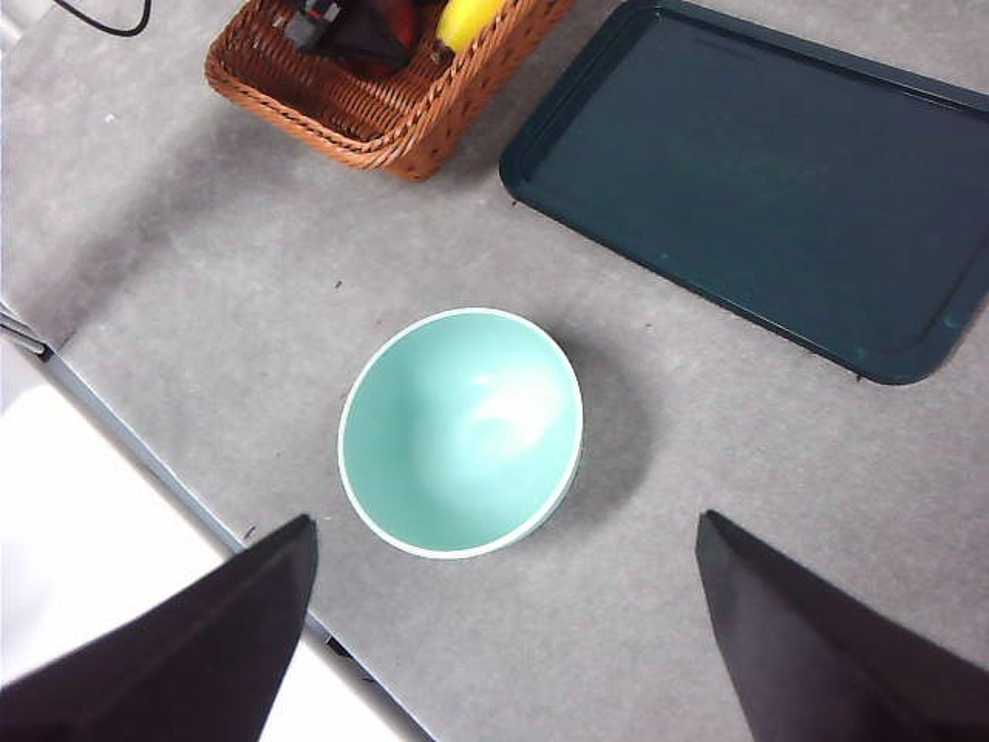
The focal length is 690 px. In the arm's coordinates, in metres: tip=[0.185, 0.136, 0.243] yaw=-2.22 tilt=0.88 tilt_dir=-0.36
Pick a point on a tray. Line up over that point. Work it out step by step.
Tray: at (757, 176)
Spot straight below the gripper: (664, 645)
Error right in the picture: about 0.072 m
Error up in the picture: about 0.236 m
Picture right, in the arm's axes = (cos(yaw), sin(yaw)) = (cos(-2.22), sin(-2.22)) = (-0.605, -0.797)
Picture up, in the arm's axes = (-sin(yaw), cos(yaw)) = (0.797, -0.605)
Move = error right * picture right + error up * picture up = 0.072 * (-0.605, -0.797) + 0.236 * (0.797, -0.605) = (0.145, -0.200) m
New position = tip + move = (0.185, 0.136) + (0.145, -0.200) = (0.330, -0.064) m
Length of the move = sqrt(0.145^2 + (-0.200)^2) = 0.247 m
Lined up before the move (within 0.02 m)? 0.247 >= 0.02, so no
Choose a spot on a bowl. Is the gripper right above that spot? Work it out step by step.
Bowl: at (461, 432)
Spot straight below the gripper: (664, 645)
Error right in the picture: about -0.098 m
Error up in the picture: about 0.108 m
Picture right, in the arm's axes = (cos(yaw), sin(yaw)) = (cos(-2.22), sin(-2.22)) = (-0.605, -0.797)
Picture up, in the arm's axes = (-sin(yaw), cos(yaw)) = (0.797, -0.605)
Move = error right * picture right + error up * picture up = -0.098 * (-0.605, -0.797) + 0.108 * (0.797, -0.605) = (0.145, 0.013) m
New position = tip + move = (0.185, 0.136) + (0.145, 0.013) = (0.330, 0.149) m
Length of the move = sqrt(0.145^2 + 0.013^2) = 0.146 m
Lined up (within 0.02 m)? 0.146 >= 0.02, so no
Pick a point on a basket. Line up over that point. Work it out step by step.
Basket: at (379, 79)
Spot straight below the gripper: (664, 645)
Error right in the picture: about -0.159 m
Error up in the picture: about 0.365 m
Picture right, in the arm's axes = (cos(yaw), sin(yaw)) = (cos(-2.22), sin(-2.22)) = (-0.605, -0.797)
Picture up, in the arm's axes = (-sin(yaw), cos(yaw)) = (0.797, -0.605)
Move = error right * picture right + error up * picture up = -0.159 * (-0.605, -0.797) + 0.365 * (0.797, -0.605) = (0.387, -0.094) m
New position = tip + move = (0.185, 0.136) + (0.387, -0.094) = (0.572, 0.042) m
Length of the move = sqrt(0.387^2 + (-0.094)^2) = 0.398 m
Lined up before the move (within 0.02 m)? 0.398 >= 0.02, so no
